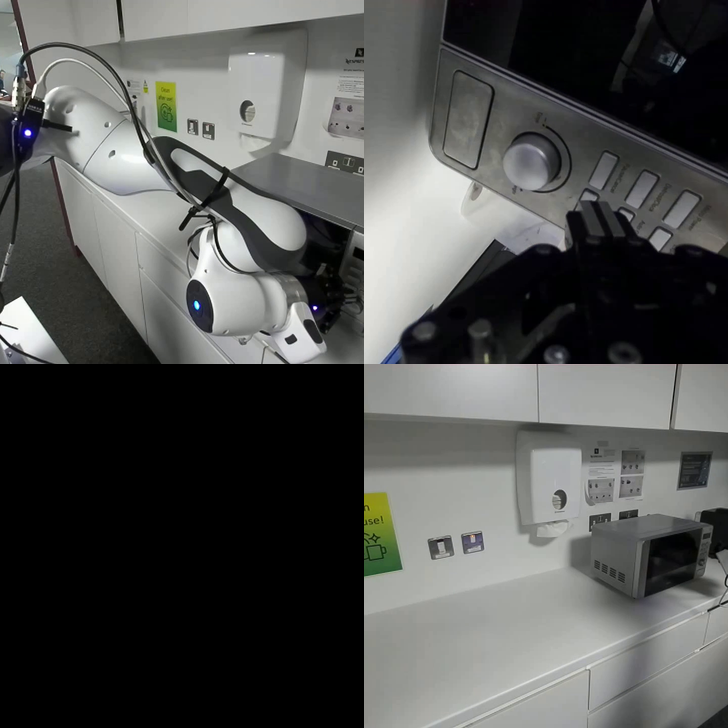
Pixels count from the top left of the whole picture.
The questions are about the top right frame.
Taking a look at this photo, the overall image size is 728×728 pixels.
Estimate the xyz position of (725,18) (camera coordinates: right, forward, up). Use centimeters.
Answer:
(7.2, 15.3, 6.6)

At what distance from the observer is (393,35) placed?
203 mm

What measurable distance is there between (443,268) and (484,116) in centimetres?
32.9

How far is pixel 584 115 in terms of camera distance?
190mm

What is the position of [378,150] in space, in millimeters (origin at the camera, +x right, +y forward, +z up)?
(-110, 240, 20)

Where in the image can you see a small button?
[588, 195]

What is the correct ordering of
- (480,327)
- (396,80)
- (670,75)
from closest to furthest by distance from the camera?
1. (480,327)
2. (670,75)
3. (396,80)

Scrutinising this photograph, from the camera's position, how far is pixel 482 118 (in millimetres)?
218

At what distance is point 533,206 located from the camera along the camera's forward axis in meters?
0.233

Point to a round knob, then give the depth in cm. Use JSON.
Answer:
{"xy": [531, 162], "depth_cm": 20.7}

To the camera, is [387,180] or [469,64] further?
[387,180]

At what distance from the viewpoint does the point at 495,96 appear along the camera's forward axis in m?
0.208

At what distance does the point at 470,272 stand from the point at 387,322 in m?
0.225

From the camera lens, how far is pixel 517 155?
207mm

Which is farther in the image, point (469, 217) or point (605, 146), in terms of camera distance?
point (469, 217)

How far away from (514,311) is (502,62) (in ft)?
0.461

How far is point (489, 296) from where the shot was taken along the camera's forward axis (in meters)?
0.098

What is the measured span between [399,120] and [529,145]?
10.0 centimetres

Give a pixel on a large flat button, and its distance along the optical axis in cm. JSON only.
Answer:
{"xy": [467, 120], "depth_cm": 22.4}

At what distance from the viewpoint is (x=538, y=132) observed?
20.7cm
